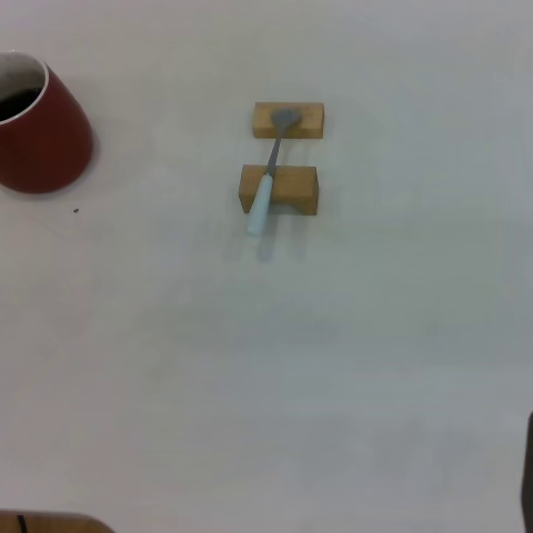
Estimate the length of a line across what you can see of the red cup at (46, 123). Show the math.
Actual span ≈ 10.6 cm
Opposite edges: (46, 64), (46, 192)
Span in pixels = 192 − 64 = 128 px
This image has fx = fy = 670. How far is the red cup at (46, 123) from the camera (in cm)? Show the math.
Depth = focal length × actual span ÷ span in pixels = 670 × 10.6 ÷ 128 = 55.5 cm
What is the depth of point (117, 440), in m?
0.47
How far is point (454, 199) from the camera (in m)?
0.56
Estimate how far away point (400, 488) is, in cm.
45.1
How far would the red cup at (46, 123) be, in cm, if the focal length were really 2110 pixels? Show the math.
Depth = focal length × actual span ÷ span in pixels = 2110 × 10.6 ÷ 128 = 174.7 cm
